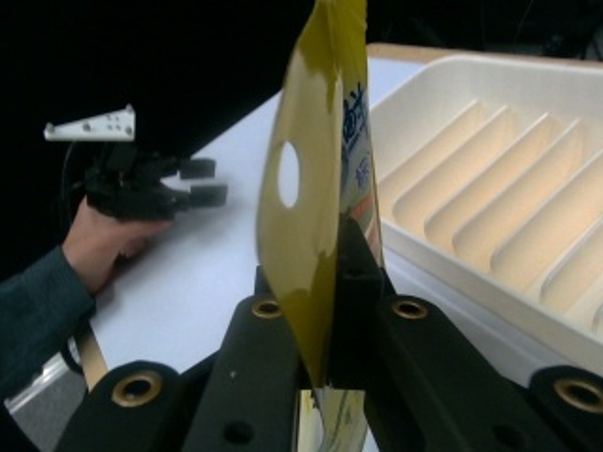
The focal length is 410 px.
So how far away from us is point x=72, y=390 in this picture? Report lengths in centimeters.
approximately 118.7 cm
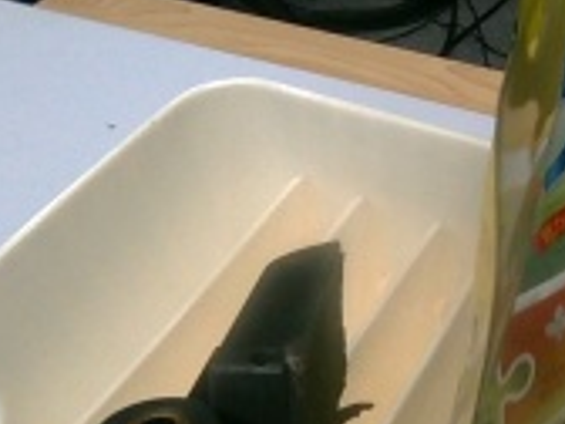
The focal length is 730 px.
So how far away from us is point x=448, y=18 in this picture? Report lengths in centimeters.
approximately 172.1 cm
